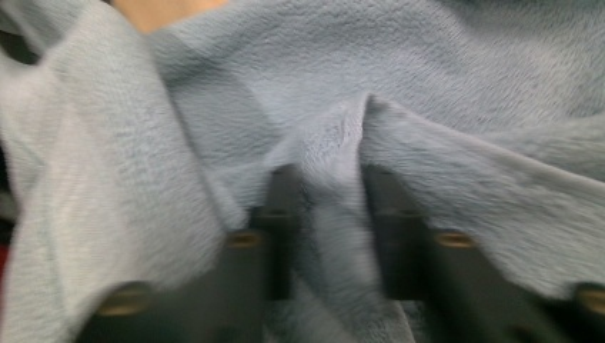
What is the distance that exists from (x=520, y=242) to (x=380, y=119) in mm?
71

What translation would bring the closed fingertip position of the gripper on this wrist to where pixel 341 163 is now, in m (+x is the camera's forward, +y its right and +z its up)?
(0.015, 0.008, 0.010)

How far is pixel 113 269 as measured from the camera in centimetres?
10.2

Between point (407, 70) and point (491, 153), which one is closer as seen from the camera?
point (491, 153)

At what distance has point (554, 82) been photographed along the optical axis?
14.3 centimetres

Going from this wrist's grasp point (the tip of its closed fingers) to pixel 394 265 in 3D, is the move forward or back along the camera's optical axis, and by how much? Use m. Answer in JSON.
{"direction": "back", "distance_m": 0.028}

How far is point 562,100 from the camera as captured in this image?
13.8 centimetres

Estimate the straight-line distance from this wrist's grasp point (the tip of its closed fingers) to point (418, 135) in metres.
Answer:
0.048

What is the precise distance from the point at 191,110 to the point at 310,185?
84 mm

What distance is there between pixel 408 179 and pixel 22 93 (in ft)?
0.572

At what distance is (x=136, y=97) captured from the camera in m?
0.143

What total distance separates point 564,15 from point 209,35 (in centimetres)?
17.6

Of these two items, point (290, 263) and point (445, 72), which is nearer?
point (290, 263)

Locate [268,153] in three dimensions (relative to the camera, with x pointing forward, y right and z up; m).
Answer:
(0.159, -0.017, 0.009)

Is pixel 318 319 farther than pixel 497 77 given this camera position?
No

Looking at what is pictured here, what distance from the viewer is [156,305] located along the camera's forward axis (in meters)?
0.063

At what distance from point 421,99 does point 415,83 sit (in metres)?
0.011

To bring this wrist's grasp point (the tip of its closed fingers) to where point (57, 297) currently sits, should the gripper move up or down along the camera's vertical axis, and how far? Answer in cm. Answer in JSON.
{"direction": "down", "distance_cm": 3.4}

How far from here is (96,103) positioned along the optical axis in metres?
0.139

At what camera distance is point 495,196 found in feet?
0.364

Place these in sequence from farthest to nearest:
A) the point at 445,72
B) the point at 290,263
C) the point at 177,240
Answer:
the point at 445,72 → the point at 177,240 → the point at 290,263

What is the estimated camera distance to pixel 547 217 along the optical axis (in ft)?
0.354

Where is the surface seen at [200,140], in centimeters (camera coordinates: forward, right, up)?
(16.4, -5.4, 1.6)

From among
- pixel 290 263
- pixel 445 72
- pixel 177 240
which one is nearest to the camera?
pixel 290 263

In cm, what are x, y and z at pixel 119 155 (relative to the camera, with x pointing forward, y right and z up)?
(12.8, -7.6, 0.7)

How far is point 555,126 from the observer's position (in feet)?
0.405

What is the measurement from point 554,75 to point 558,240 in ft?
0.285
